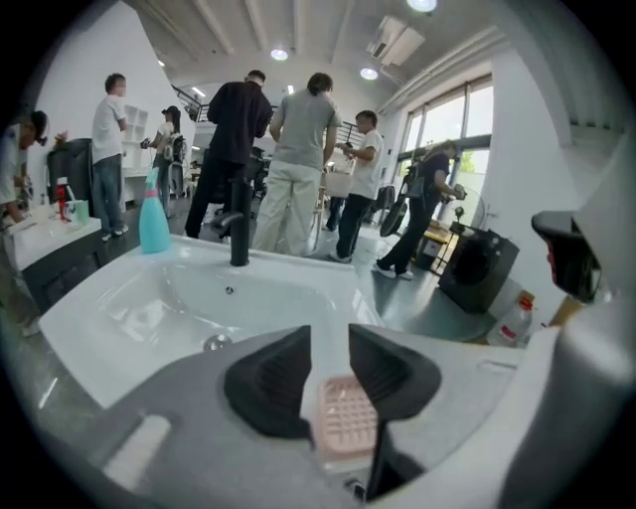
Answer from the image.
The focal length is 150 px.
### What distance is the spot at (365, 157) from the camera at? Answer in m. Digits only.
1.088

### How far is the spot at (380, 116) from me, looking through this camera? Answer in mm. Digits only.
4432

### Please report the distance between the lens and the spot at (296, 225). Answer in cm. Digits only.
110.3

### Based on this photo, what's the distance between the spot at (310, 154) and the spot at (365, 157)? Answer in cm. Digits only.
48.6

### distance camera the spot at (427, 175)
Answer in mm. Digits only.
1111

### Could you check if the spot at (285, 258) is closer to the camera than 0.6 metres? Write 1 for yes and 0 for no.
1

